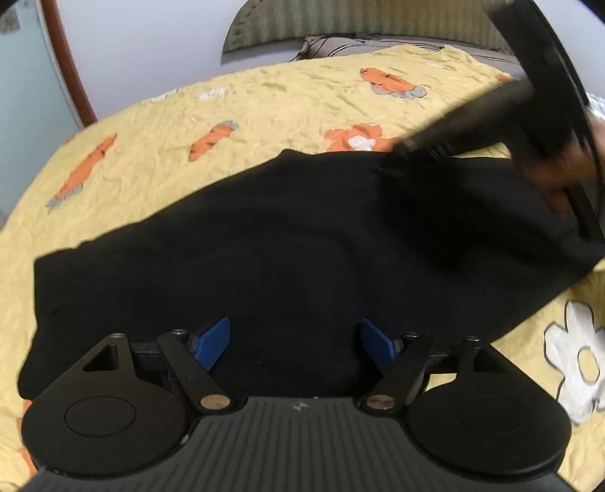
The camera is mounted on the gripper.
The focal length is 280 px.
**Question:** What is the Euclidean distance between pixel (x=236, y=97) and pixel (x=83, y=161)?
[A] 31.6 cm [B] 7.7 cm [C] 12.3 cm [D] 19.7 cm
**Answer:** A

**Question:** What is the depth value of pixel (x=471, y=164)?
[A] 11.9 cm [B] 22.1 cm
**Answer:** B

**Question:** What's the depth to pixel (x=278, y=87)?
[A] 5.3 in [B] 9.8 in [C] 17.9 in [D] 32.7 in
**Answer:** C

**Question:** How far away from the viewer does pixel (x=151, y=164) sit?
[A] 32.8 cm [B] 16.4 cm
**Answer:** A

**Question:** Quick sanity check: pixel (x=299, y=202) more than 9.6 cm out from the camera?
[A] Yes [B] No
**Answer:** A

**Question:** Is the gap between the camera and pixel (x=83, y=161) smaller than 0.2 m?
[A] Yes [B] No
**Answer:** B

